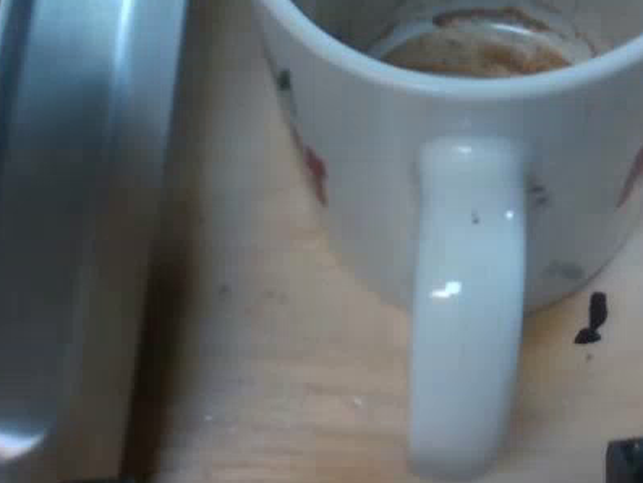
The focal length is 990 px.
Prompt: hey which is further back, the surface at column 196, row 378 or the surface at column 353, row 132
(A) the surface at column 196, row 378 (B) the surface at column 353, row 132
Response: (A) the surface at column 196, row 378

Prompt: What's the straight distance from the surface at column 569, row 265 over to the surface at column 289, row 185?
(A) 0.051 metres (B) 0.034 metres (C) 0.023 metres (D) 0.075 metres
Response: (D) 0.075 metres

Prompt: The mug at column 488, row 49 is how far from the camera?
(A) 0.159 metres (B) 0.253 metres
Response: (B) 0.253 metres

